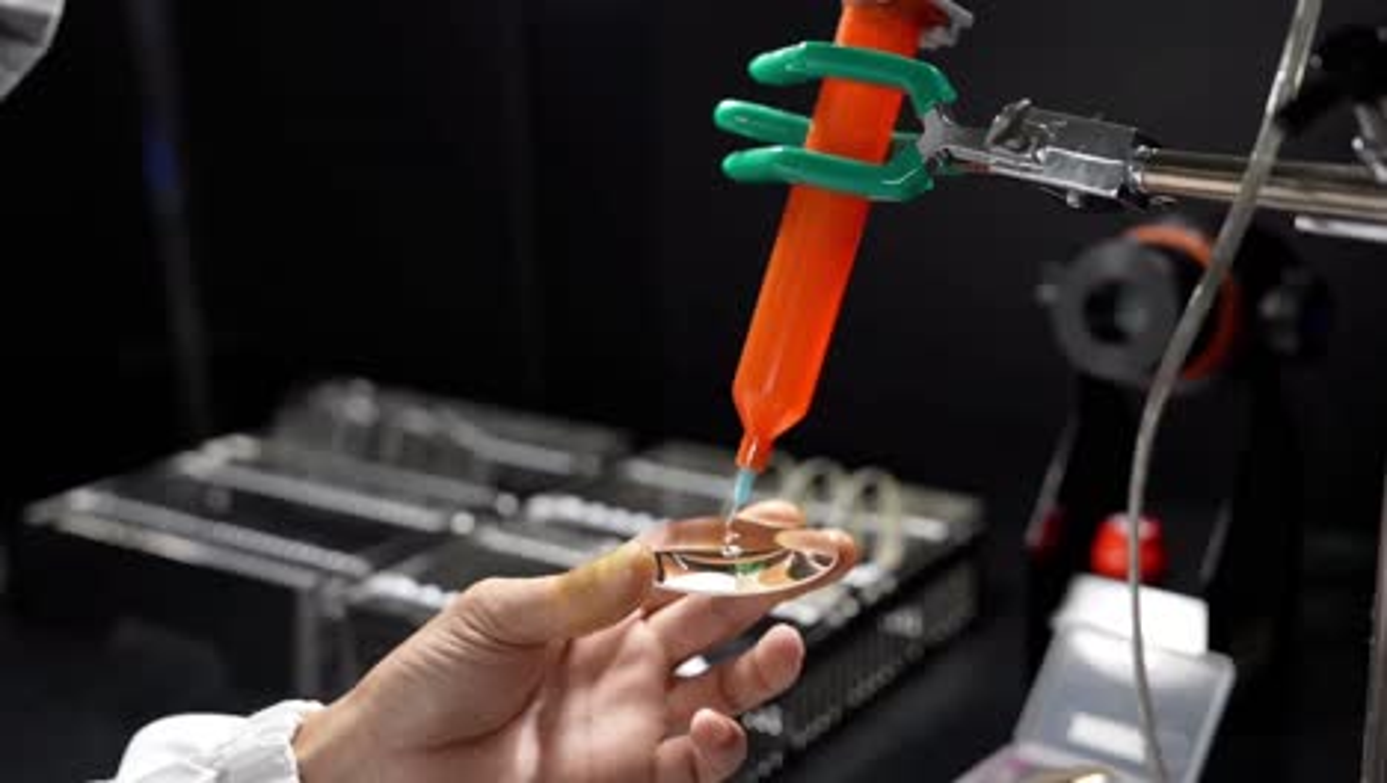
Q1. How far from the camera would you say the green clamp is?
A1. ~28.3in

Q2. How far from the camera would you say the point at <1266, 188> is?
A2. ~25.9in

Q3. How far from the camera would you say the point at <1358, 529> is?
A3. ~39.3in

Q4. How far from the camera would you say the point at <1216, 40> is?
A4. ~34.4in

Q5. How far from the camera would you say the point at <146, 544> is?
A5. ~39.7in

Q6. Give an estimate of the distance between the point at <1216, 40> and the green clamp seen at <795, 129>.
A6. ~9.0in

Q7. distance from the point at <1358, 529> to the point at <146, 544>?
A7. ~20.1in

